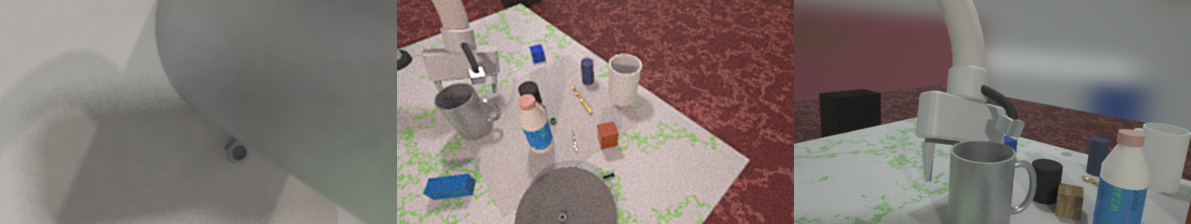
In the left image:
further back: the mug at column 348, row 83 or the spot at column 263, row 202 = the spot at column 263, row 202
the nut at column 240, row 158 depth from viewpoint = 131 millimeters
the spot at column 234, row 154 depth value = 133 millimeters
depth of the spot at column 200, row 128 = 128 millimeters
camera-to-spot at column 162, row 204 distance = 129 millimeters
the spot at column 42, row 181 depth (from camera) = 116 millimeters
